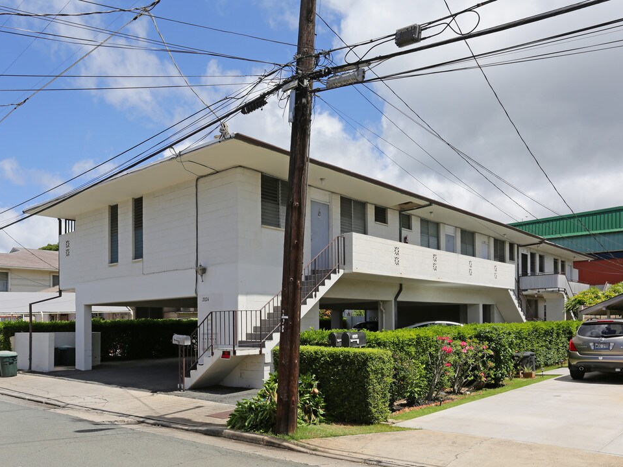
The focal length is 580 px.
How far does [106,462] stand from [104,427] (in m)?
3.19

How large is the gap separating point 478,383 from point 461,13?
354 inches

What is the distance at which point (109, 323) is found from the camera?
24.9 metres

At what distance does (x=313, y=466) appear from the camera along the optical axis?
7.73m

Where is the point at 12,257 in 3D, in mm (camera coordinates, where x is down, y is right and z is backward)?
(1687, -20718, -40423)

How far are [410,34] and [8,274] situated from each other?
37.2m

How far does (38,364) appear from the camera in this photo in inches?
837

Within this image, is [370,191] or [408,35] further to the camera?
[370,191]

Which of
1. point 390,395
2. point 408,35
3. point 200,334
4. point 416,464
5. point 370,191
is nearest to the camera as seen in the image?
point 416,464

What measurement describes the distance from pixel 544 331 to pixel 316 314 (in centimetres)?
772

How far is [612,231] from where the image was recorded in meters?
45.6

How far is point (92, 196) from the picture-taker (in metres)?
19.7

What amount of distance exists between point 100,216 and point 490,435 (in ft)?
54.7

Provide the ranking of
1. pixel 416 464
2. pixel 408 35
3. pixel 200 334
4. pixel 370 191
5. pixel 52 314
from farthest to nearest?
pixel 52 314
pixel 370 191
pixel 200 334
pixel 408 35
pixel 416 464

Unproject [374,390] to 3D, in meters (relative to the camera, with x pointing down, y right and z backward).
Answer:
(2.79, 1.11, -10.36)

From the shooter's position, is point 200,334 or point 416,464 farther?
point 200,334

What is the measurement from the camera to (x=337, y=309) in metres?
29.2

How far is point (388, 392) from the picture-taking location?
35.1 ft

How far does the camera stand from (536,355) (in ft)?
59.9

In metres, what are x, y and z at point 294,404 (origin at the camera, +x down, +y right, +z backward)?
(2.82, -0.28, -9.62)

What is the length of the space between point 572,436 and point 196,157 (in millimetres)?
10886

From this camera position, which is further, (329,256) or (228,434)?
(329,256)

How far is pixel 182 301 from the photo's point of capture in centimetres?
2316
